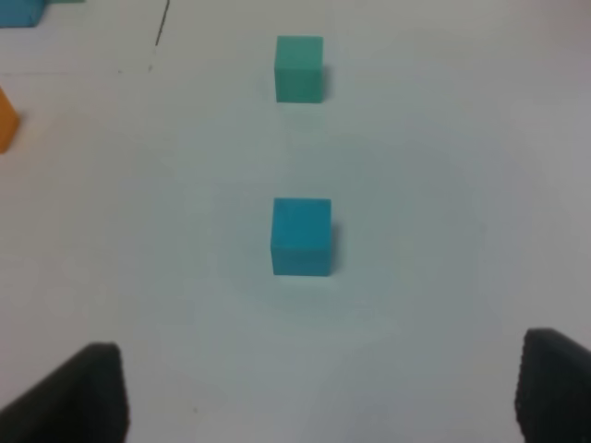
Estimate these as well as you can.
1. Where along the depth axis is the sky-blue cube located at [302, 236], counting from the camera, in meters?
0.375 meters
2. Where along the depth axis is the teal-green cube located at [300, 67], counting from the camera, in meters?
0.475 meters
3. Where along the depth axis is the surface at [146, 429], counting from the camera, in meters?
0.342 meters
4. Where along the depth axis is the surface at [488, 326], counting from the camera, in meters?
0.381 meters
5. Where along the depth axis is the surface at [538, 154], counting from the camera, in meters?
0.471 meters
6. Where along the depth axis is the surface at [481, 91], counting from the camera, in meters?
0.515 meters
